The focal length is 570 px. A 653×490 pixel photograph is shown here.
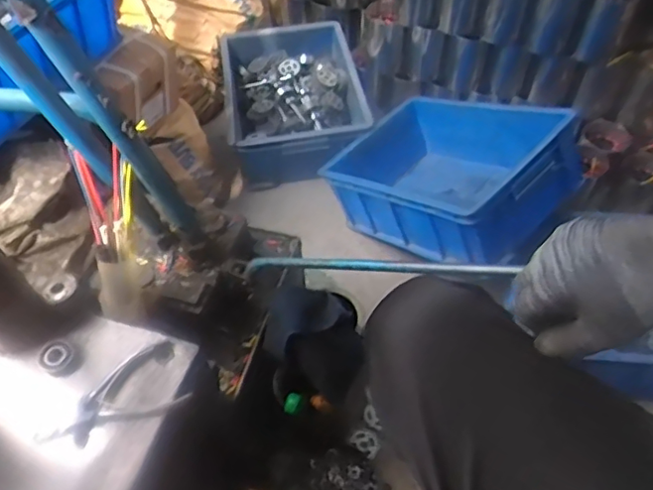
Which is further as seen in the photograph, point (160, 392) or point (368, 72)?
point (368, 72)

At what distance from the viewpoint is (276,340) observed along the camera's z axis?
0.713 metres

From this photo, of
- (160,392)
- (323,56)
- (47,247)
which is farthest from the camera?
(323,56)

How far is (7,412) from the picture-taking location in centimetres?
53.8

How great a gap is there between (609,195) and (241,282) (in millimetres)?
743

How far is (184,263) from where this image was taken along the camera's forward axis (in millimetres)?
718

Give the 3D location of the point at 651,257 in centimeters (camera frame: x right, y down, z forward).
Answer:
(22.7, 0.9, 39.9)

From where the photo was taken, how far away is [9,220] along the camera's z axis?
709 millimetres

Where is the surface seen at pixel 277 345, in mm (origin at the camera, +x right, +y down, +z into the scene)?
(-61, 126, 713)

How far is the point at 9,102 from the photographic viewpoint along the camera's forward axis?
62.7cm

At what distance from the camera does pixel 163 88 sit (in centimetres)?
105.3

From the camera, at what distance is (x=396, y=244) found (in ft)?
3.536

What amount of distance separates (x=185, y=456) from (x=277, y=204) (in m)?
0.591

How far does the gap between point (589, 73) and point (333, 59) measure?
1.855 ft

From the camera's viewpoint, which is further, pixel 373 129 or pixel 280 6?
pixel 280 6

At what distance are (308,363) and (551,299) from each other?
372mm

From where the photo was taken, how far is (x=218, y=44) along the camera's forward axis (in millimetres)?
1344

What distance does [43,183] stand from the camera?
739 mm

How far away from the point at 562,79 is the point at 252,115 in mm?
687

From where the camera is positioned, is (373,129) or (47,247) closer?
(47,247)

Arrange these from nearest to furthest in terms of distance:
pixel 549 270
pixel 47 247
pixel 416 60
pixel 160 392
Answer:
pixel 549 270
pixel 160 392
pixel 47 247
pixel 416 60

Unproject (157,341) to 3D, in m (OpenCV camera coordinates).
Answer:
(-0.167, 0.095, 0.562)

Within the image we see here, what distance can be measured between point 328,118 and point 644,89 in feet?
2.295
